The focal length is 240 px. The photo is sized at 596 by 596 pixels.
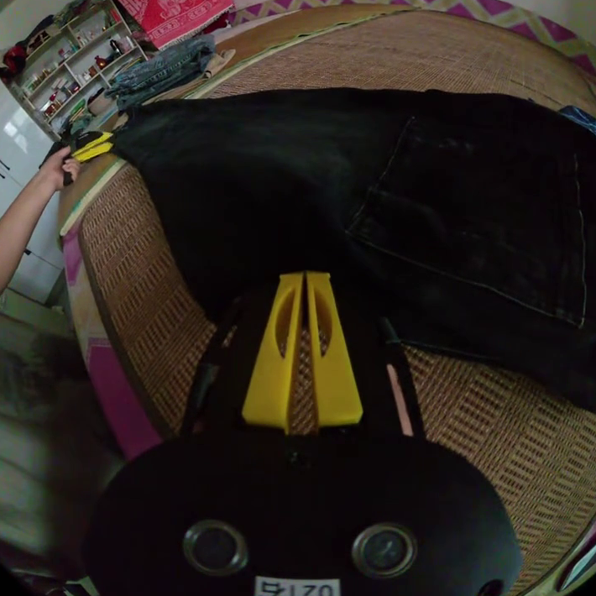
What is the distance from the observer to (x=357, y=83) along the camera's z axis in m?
0.323

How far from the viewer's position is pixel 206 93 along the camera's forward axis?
478 mm

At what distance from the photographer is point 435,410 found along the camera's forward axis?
0.516ft

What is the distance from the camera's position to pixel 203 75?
1.663ft

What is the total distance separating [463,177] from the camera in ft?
0.593

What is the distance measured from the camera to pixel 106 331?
0.267 metres

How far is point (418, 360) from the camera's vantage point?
173 millimetres

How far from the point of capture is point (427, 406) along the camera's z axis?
0.524 ft

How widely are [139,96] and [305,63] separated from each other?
58.7 cm

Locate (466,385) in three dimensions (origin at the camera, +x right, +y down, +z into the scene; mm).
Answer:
(133, 73, 156)

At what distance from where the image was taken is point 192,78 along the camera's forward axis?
512 mm

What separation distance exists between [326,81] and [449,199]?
0.385 meters

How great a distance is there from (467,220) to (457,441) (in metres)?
0.187

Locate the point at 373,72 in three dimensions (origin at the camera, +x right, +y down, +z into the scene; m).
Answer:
(0.151, -0.456, 0.330)

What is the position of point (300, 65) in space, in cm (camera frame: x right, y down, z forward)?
(-0.1, -57.0, 41.1)
